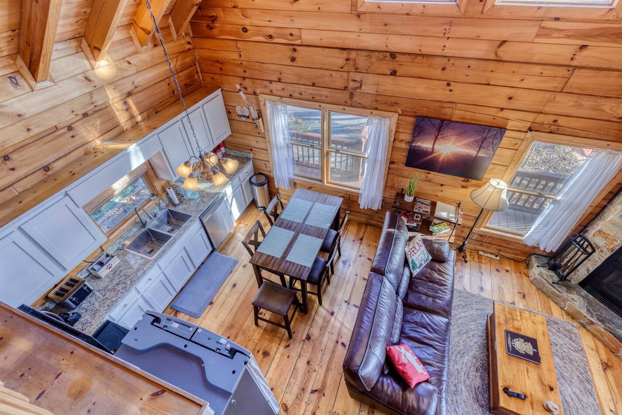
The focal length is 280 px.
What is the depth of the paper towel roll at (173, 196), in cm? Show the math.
Edges: (167, 187), (177, 205)
True size across the view ≈ 27.2 cm
Size in the image = √((177 − 167)² + (205 − 187)²) = 21 px
Depth = focal length × true size / size in the image = 280 × 27.2 / 21 = 362.7 cm
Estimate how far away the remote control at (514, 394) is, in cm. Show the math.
Edges: (502, 389), (526, 398)
True size across the view ≈ 22.0 cm
Size in the image = √((526 − 502)² + (398 − 389)²) = 26 px
Depth = focal length × true size / size in the image = 280 × 22.0 / 26 = 236.9 cm
